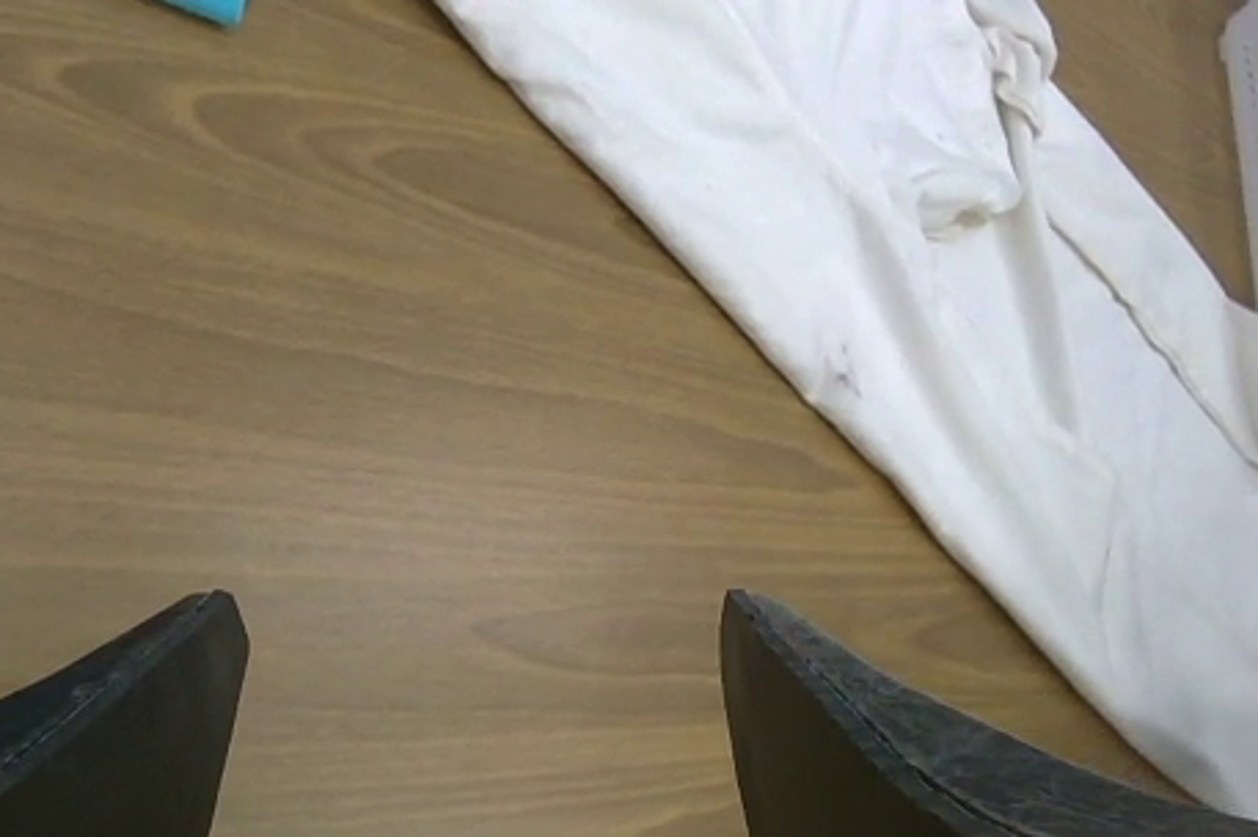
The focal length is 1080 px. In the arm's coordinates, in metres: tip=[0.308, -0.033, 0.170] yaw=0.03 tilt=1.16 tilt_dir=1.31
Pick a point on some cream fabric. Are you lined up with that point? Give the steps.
Cream fabric: pixel (750, 12)
Where the gripper would land if it went straight down: (169, 656)
Error right in the picture: about 0.207 m
Error up in the picture: about 0.253 m
Picture right, in the arm's axes = (cos(yaw), sin(yaw)) = (cos(0.03), sin(0.03)) = (1.000, 0.030)
Picture up, in the arm's axes = (-sin(yaw), cos(yaw)) = (-0.030, 1.000)
Move = error right * picture right + error up * picture up = 0.207 * (1.000, 0.030) + 0.253 * (-0.030, 1.000) = (0.199, 0.259) m
Target = tip + move = (0.308, -0.033) + (0.199, 0.259) = (0.507, 0.226) m
Length of the move = sqrt(0.199^2 + 0.259^2) = 0.327 m
Lined up (within 0.02 m)? 0.327 >= 0.02, so no
